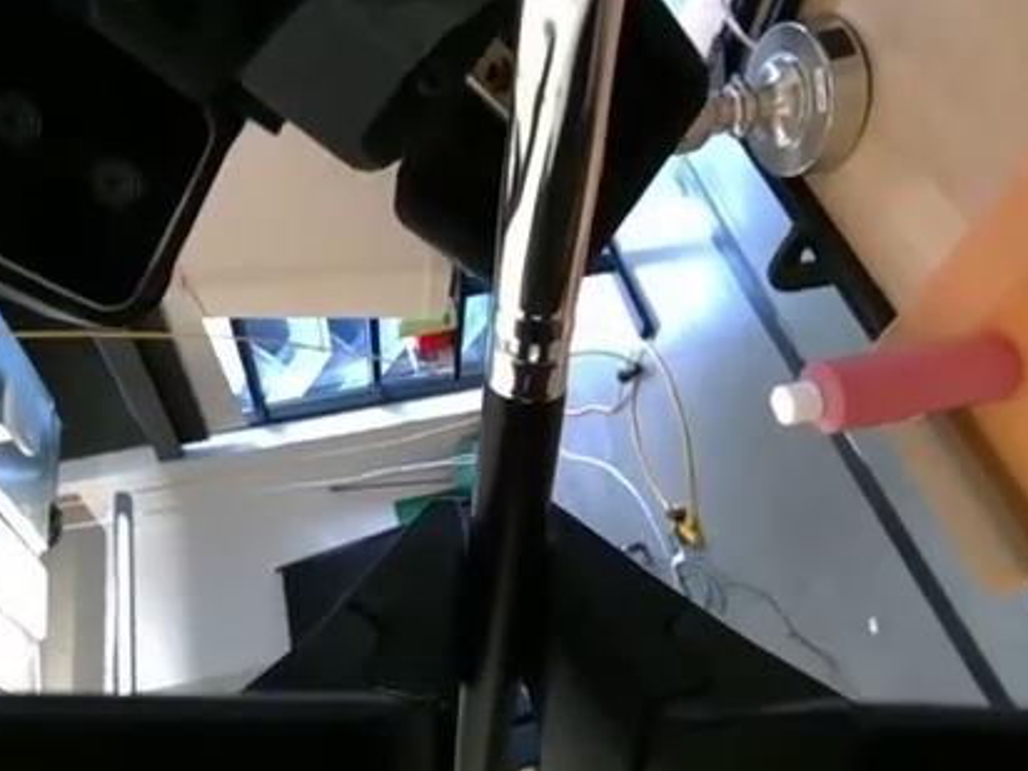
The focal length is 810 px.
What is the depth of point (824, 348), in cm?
212.3
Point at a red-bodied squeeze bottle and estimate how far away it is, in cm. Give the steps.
Location: (877, 387)
Opposite edges: (774, 406), (1020, 361)
Apparent size = √((1020 − 774)² + (406 − 361)²) = 250 px
Real size ≈ 16.9 cm
Distance from the camera = focal length × real size ÷ apparent size = 810 × 16.9 ÷ 250 = 54.8 cm
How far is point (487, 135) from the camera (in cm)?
15.9
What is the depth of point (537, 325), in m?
0.074
